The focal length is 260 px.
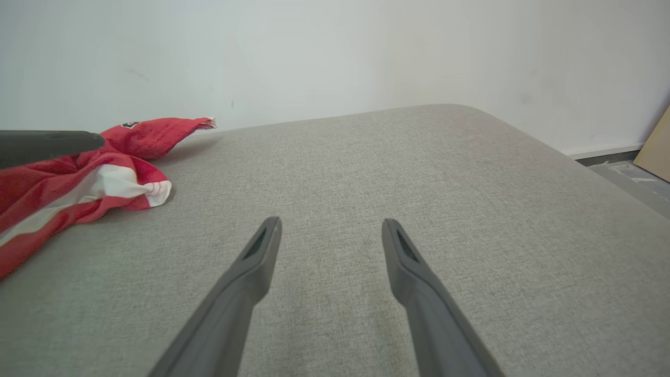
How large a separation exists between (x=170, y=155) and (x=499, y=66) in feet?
2.30

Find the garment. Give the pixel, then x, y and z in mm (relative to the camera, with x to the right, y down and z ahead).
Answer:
[78, 184], at (-221, -3, 217)

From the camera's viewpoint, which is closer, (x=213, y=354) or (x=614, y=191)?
(x=213, y=354)

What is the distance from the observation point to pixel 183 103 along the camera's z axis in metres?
0.54

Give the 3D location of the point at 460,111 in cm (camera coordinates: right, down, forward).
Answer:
(20.3, -12.2, 41.1)

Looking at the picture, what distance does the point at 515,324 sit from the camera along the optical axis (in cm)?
14.5

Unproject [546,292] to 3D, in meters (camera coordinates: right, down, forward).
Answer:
(0.133, 0.066, 0.157)

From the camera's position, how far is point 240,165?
0.29 m

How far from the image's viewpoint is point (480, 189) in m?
0.24

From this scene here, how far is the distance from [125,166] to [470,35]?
2.154ft

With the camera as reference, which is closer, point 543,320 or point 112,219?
point 543,320

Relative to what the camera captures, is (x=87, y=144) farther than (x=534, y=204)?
No

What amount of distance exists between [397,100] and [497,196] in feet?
1.43

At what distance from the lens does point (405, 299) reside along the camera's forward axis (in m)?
0.08

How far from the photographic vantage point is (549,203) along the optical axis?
0.22 meters

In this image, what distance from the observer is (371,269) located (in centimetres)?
17.6

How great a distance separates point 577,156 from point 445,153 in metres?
0.84

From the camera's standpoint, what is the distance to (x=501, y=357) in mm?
133
